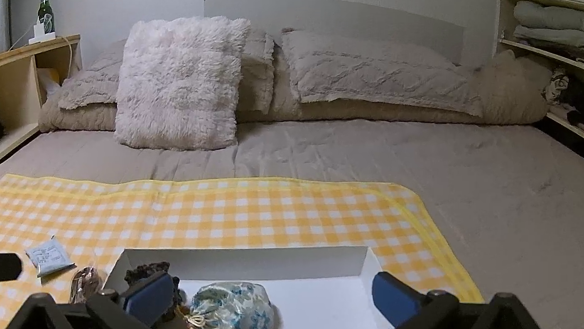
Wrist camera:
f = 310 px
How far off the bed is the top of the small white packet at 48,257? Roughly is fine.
~3 cm
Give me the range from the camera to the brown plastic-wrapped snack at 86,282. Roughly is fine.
~34 cm
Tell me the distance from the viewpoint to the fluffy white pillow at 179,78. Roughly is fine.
~71 cm
